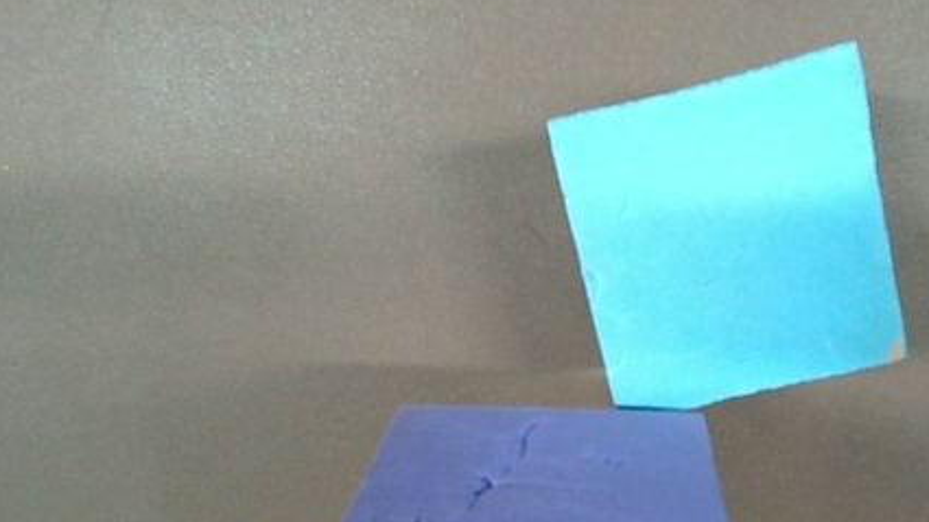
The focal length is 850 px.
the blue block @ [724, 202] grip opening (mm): 57
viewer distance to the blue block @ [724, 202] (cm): 16
